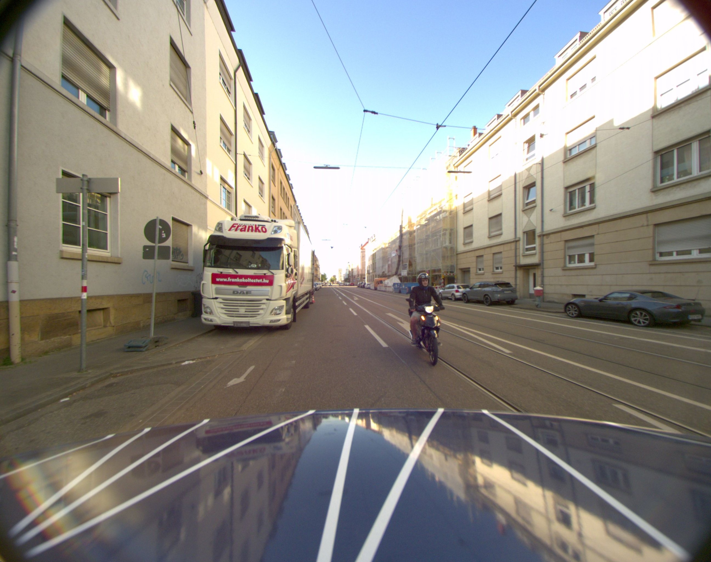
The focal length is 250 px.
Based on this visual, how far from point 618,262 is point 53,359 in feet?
68.0

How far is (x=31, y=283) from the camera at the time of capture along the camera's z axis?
15.8ft

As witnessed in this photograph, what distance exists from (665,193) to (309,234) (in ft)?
217

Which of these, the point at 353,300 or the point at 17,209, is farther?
the point at 353,300

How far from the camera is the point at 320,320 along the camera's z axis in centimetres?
1090

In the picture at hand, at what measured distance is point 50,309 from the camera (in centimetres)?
510

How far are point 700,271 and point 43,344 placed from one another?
20147 mm

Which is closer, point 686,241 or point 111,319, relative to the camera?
point 111,319

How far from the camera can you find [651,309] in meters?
8.29

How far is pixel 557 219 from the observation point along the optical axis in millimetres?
15665

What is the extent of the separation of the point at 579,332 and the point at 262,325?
32.8ft

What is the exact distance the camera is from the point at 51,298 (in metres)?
5.16

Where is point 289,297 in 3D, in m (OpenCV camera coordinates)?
(-2.16, 0.44, 8.04)

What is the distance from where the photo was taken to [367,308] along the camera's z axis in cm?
1540

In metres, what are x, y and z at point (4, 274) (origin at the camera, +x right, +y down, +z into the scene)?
(-6.12, -0.15, 4.33)

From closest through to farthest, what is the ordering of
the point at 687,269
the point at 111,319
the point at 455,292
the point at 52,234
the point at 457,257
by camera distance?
the point at 52,234, the point at 111,319, the point at 687,269, the point at 455,292, the point at 457,257

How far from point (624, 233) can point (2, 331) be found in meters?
20.9

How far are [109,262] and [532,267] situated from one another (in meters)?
21.8

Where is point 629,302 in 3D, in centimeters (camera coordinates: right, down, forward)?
(980, 68, 898)

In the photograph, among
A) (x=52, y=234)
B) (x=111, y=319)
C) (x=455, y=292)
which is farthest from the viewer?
(x=455, y=292)

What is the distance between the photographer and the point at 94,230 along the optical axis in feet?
21.8

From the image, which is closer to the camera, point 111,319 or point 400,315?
point 111,319

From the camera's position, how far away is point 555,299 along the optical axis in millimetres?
15782
